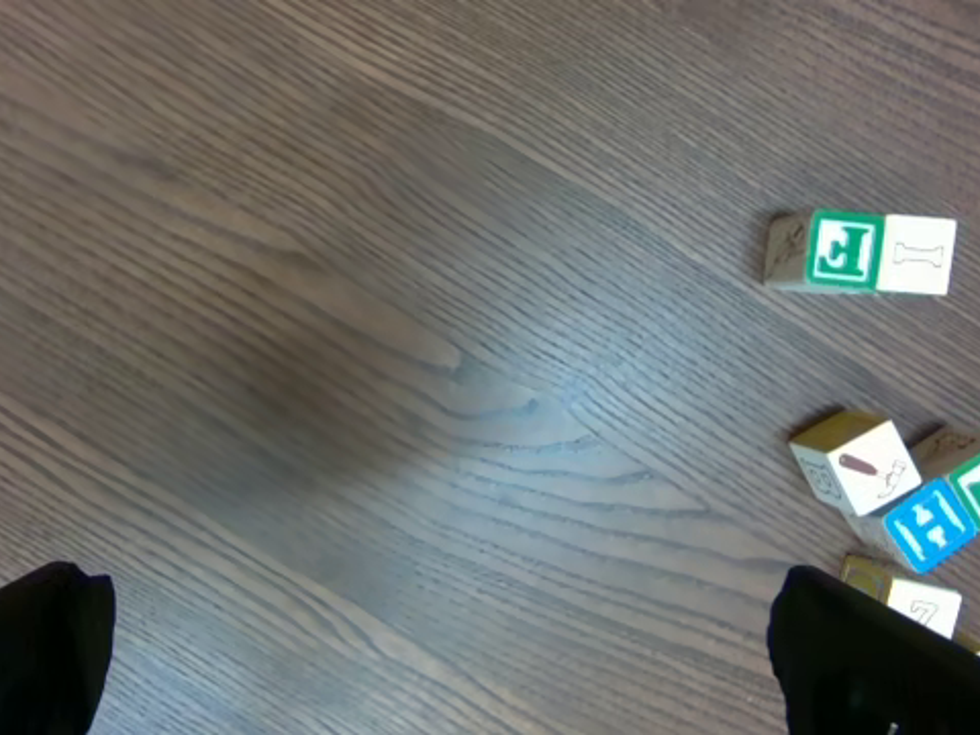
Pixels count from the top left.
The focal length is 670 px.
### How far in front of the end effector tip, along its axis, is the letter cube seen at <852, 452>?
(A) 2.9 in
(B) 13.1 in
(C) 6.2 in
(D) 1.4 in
C

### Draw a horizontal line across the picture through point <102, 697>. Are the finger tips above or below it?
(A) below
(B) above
B

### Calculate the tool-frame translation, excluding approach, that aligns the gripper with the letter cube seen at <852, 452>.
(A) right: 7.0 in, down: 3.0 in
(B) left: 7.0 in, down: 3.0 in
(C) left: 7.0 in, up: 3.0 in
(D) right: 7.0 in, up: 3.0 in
A

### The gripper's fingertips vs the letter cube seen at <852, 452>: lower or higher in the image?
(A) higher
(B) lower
B

